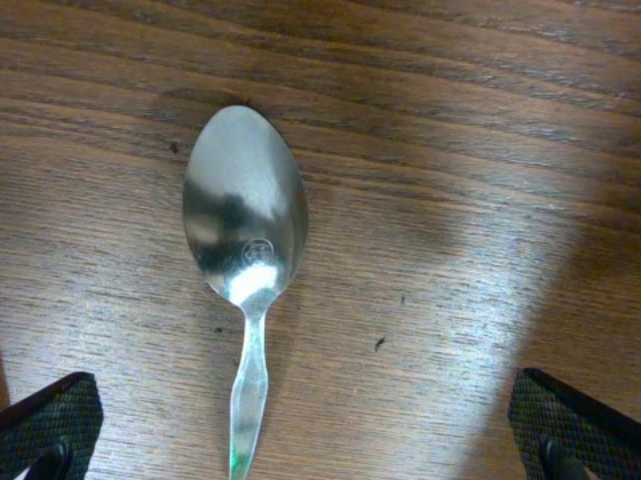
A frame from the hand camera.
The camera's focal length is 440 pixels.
Is pixel 626,135 farther from the camera than pixel 310,312? Reply YES or NO.
Answer: NO
camera to pixel 144,410 distance pls
Answer: 14.2 cm
please estimate depth for pixel 634,196
Answer: 9.9 cm
Based on this photo, what's the distance between pixel 170,208 and pixel 476,76?
Answer: 7.4 cm
If you stretched a string from pixel 626,135 straight to pixel 634,196, how long would it be?
Answer: 1.5 cm
What is the direct line distance between pixel 144,410 and pixel 310,312?
Answer: 7.1 cm
